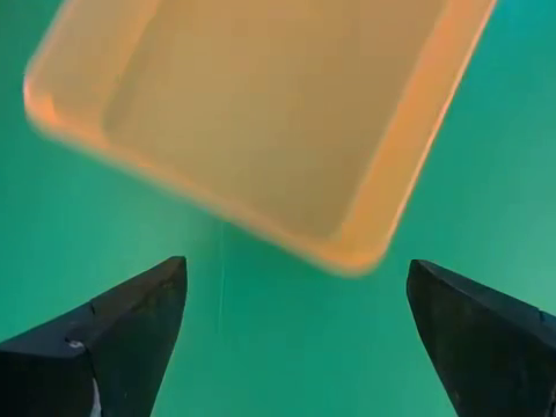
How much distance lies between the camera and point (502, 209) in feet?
0.865

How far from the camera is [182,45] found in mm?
241

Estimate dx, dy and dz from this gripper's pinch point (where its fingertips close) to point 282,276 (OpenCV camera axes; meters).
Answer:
(0.000, 0.024, 0.135)

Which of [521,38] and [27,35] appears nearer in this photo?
[27,35]

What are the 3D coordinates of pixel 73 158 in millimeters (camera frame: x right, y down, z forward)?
(-132, -33, 233)

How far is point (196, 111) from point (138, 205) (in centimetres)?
7.1

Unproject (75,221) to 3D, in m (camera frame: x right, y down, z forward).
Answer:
(-0.130, 0.009, 0.231)

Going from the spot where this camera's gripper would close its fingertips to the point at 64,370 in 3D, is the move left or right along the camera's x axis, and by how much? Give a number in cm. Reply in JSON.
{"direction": "left", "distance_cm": 3.6}

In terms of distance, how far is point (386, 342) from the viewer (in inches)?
9.87

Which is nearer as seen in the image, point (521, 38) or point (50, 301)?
point (50, 301)

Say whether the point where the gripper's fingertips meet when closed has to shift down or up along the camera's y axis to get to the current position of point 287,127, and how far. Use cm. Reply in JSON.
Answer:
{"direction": "up", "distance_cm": 7.3}

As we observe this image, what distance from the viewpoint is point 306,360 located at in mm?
244

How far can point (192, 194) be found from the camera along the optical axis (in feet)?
0.785

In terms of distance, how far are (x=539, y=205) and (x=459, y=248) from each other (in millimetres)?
64

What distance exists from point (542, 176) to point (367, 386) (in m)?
0.186

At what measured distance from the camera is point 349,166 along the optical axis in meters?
0.251

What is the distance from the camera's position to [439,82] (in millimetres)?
260

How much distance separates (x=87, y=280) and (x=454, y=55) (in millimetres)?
286

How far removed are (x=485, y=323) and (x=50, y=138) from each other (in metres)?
0.253

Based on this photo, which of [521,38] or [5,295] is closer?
[5,295]

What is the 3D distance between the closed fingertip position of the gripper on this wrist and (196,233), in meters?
0.141

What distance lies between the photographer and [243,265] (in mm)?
242

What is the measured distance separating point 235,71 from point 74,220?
142 mm

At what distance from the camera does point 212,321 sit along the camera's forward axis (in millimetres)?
238

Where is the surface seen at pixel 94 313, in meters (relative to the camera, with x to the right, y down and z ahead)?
(-0.035, 0.020, 0.069)
